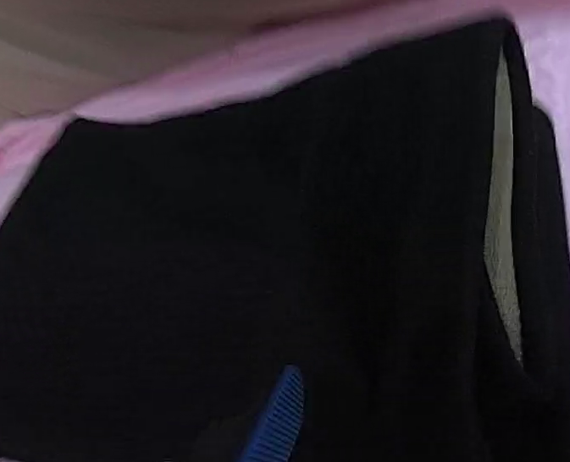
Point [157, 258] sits 22.4cm from the camera.
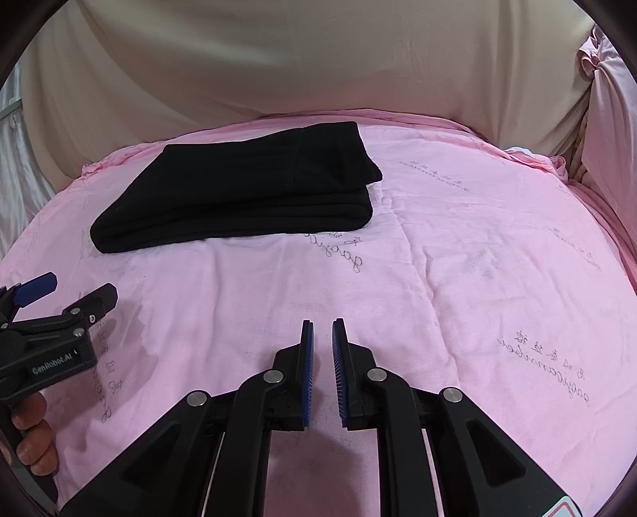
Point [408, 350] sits 13.5cm from the camera.
